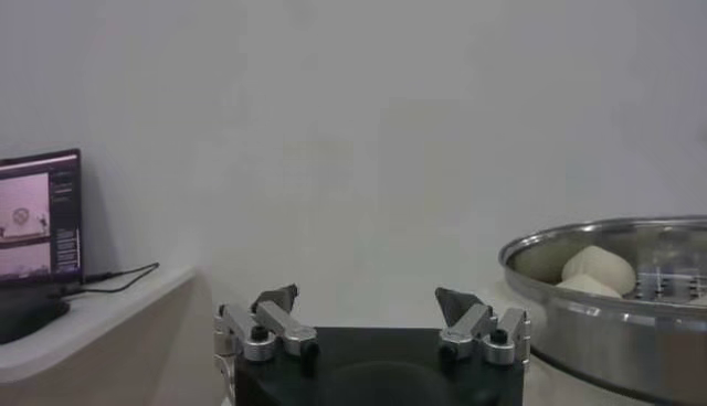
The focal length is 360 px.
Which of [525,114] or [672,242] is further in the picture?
[525,114]

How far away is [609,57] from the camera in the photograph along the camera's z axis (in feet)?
1.988

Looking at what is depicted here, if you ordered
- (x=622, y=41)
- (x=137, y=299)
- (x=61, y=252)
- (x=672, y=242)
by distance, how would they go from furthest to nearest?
(x=61, y=252), (x=622, y=41), (x=137, y=299), (x=672, y=242)

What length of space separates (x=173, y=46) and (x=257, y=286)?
46.7cm

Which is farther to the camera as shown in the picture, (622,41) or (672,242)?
(622,41)

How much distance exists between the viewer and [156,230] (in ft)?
2.261

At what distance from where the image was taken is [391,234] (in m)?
0.667

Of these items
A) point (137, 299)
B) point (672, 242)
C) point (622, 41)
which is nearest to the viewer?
point (672, 242)

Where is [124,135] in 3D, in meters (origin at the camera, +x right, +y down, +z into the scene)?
(-0.434, -0.130, 0.677)

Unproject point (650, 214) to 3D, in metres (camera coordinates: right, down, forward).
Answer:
(0.514, 0.018, 0.627)

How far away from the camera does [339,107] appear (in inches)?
25.52

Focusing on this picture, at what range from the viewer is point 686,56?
23.41 inches

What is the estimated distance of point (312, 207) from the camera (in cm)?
67.0

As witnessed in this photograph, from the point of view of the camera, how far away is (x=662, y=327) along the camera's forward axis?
23.4 centimetres

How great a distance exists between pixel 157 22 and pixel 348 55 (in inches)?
13.98

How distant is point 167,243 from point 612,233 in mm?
723

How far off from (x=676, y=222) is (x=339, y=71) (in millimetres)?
528

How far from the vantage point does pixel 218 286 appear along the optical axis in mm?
695

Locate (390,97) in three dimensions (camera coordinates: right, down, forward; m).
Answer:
(0.062, -0.188, 0.641)

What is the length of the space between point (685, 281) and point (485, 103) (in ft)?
1.231

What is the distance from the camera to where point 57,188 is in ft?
2.187

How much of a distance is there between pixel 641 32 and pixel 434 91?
348mm

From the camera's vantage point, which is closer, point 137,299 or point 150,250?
point 137,299
